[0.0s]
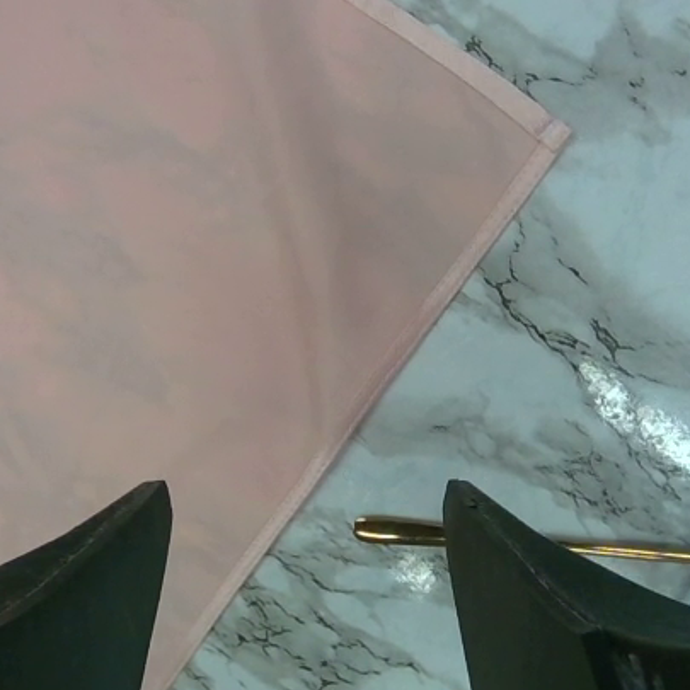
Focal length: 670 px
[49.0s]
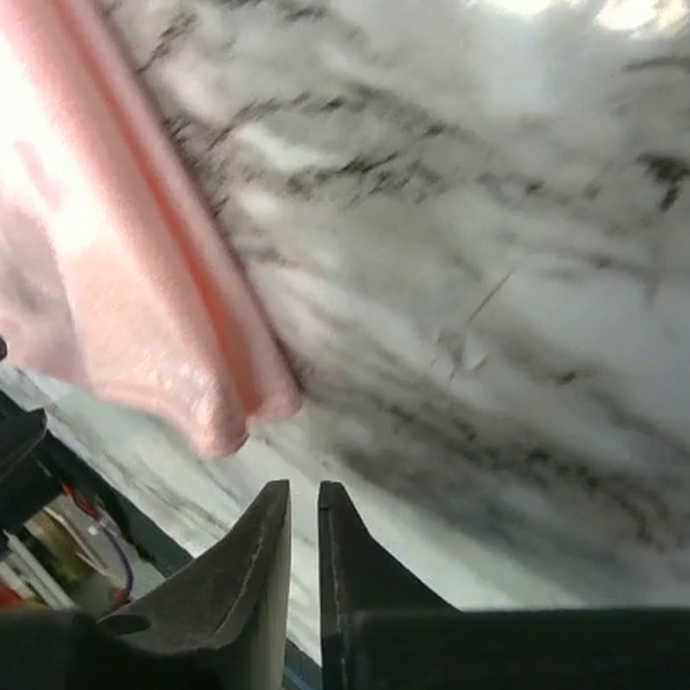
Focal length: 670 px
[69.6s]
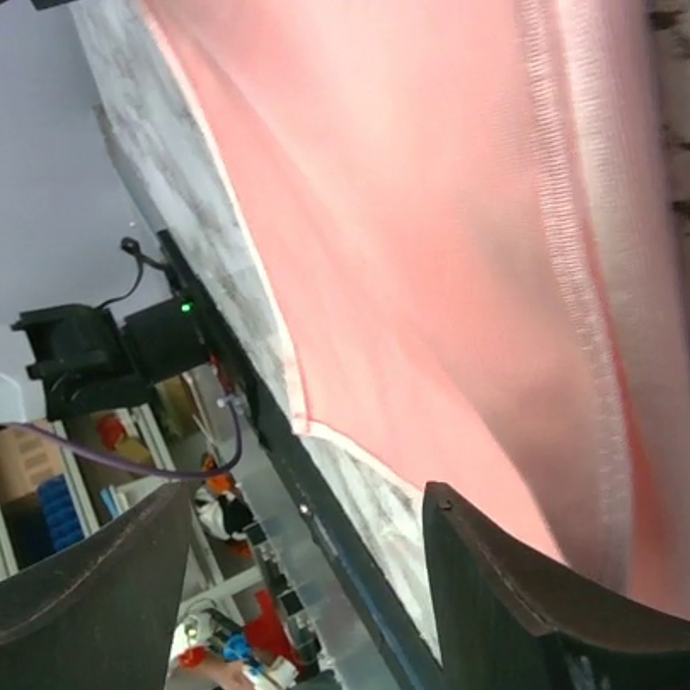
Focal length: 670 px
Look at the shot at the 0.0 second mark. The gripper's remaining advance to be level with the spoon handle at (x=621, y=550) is 1.4in.
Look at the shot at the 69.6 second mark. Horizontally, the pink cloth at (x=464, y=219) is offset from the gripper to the right.
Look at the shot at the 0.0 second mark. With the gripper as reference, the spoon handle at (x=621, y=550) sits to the right.
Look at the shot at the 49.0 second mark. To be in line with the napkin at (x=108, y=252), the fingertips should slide 1.5in left.
